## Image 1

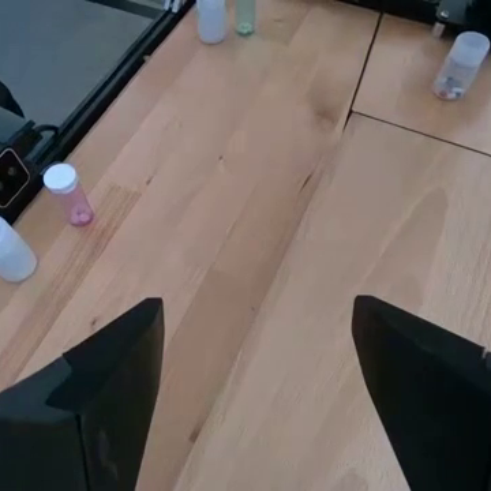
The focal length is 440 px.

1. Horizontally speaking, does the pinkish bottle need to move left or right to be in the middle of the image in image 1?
Right
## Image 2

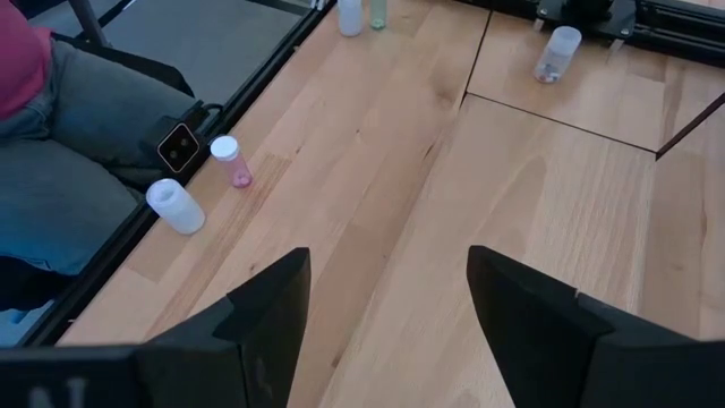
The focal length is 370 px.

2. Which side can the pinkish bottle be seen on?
Left
